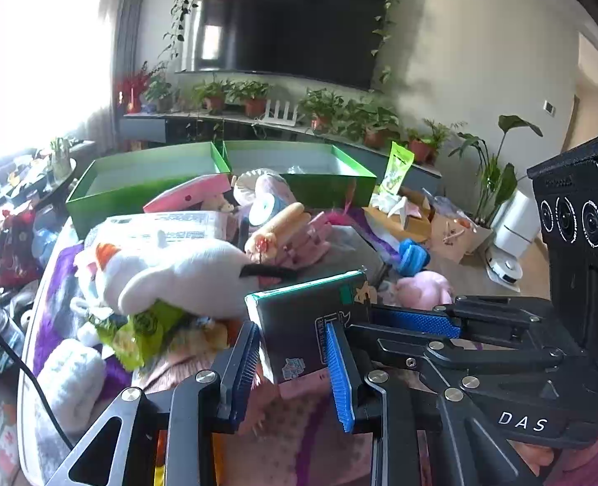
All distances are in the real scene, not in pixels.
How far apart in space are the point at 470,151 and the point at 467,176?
18.2 cm

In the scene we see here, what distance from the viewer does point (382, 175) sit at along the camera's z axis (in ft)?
4.79

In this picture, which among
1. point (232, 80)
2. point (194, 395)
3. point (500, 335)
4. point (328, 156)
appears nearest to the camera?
point (194, 395)

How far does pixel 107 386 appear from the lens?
0.16m

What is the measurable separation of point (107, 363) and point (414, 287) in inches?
13.24

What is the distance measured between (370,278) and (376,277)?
0.01 metres

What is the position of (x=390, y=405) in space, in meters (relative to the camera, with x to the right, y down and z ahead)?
(0.027, 0.046, 0.060)

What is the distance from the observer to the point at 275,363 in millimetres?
109

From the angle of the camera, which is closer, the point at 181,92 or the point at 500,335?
the point at 500,335

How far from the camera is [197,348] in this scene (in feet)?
0.50

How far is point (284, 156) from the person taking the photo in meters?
0.59

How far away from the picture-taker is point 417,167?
4.490 ft

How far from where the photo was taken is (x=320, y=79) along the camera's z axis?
144.9cm

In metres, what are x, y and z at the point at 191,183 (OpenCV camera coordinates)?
(-0.124, -0.071, 0.274)

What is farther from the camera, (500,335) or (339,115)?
(339,115)

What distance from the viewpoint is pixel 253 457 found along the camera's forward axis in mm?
146

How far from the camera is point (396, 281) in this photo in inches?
13.25

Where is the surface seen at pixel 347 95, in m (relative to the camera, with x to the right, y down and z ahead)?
(0.320, -0.984, 1.479)

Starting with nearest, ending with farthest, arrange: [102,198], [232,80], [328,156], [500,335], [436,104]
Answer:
[500,335] < [102,198] < [328,156] < [436,104] < [232,80]

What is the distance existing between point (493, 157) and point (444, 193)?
18.34 inches

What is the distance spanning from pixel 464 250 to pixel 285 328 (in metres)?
1.57

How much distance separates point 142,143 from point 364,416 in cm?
262.7
